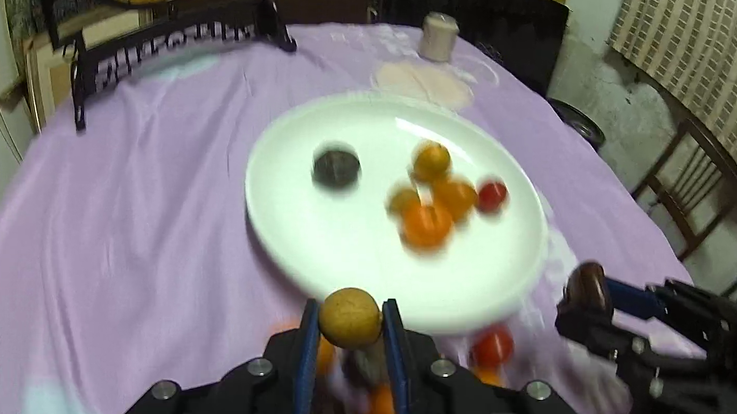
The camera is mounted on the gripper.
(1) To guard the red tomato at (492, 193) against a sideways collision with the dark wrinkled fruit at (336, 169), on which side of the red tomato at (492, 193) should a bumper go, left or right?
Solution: left
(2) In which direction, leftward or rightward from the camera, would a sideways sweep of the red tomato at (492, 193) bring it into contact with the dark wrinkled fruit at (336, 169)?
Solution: leftward
